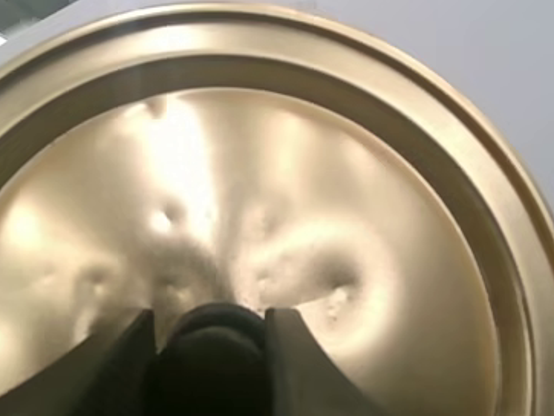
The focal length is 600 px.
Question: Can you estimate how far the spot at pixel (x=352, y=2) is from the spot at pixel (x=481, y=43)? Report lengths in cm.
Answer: 9.4

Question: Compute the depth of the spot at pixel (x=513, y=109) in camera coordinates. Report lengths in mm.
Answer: 403

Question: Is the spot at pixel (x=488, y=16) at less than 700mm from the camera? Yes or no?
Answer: Yes

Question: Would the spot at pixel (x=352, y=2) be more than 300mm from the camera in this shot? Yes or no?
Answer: Yes

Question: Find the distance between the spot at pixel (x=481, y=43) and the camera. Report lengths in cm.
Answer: 41.0

